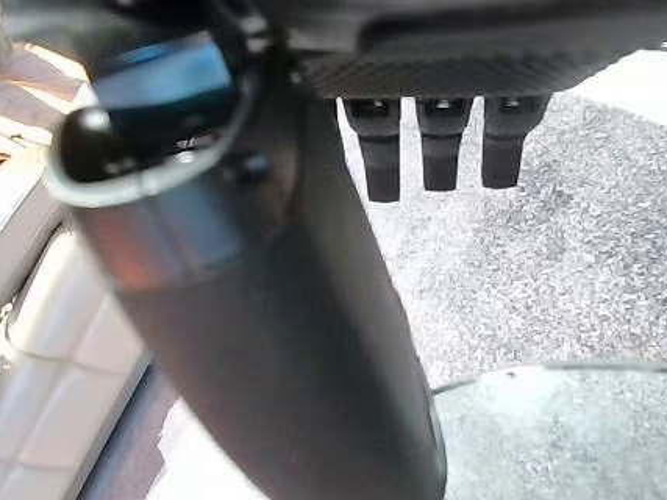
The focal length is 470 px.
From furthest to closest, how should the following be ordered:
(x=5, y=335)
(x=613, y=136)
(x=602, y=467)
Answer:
(x=5, y=335)
(x=613, y=136)
(x=602, y=467)

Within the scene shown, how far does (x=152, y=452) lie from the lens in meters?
0.918

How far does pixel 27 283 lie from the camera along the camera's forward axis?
92.9 centimetres

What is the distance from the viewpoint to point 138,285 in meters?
0.061

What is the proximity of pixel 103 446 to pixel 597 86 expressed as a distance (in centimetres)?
107.5

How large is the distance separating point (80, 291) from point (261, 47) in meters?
0.958

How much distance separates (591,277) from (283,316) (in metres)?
0.431

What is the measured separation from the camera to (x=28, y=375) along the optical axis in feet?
2.944

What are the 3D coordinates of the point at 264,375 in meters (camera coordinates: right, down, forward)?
(-0.010, 0.018, 0.070)

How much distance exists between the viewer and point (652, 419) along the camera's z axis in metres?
0.164

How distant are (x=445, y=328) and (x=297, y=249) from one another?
50.4 centimetres

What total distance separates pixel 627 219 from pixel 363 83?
0.436 metres

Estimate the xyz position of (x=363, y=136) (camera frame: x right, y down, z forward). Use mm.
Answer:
(8, -30, 122)

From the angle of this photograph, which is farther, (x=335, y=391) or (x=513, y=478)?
(x=513, y=478)

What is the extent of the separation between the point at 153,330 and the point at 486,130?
95 millimetres

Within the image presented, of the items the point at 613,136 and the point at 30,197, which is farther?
the point at 30,197

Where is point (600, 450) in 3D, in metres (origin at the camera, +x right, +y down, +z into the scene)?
(0.098, 0.074, 0.165)

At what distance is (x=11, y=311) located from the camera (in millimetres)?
931

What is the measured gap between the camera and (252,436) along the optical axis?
7.8cm

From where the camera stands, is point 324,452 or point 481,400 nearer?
point 324,452

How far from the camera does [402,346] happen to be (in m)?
0.089

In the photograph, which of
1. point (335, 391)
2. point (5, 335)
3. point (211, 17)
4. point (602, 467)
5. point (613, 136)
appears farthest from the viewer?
point (5, 335)

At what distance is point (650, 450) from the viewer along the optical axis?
6.25 inches
